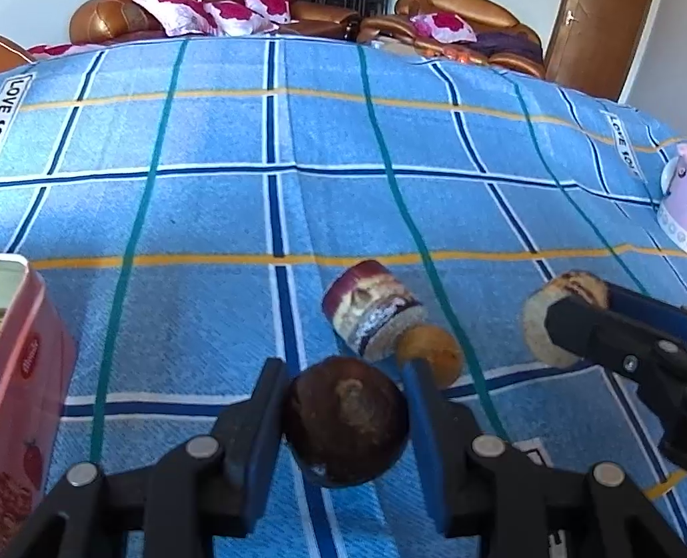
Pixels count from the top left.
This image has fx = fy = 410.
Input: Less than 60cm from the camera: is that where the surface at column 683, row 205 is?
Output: Yes.
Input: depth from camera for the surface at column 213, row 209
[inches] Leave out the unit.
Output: 8.7
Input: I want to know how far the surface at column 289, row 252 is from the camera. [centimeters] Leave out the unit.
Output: 20.6
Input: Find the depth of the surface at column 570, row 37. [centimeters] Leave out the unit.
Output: 304.2
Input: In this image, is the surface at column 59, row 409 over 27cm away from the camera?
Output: No.
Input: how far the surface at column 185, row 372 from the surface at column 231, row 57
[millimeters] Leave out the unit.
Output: 264
